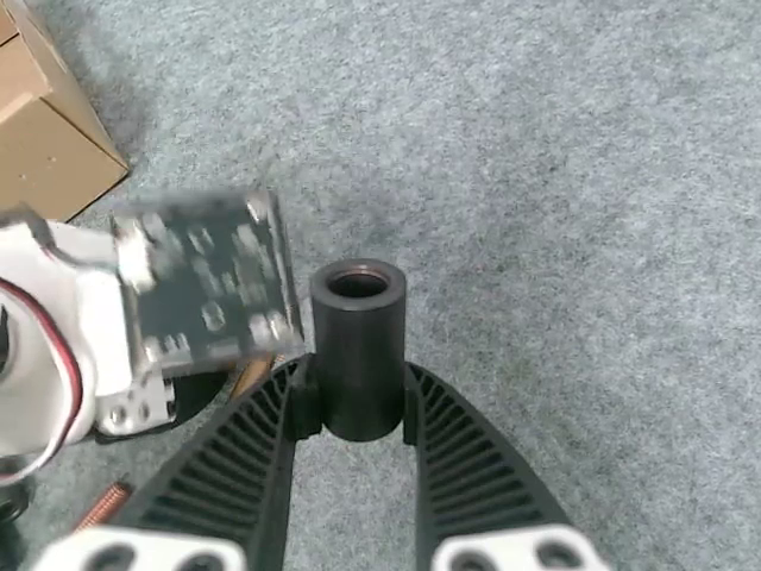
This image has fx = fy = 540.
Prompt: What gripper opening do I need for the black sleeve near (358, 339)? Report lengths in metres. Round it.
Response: 0.02m

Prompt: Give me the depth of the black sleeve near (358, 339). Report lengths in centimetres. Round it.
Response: 11cm

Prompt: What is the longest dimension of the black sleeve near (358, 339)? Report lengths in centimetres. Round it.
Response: 4cm

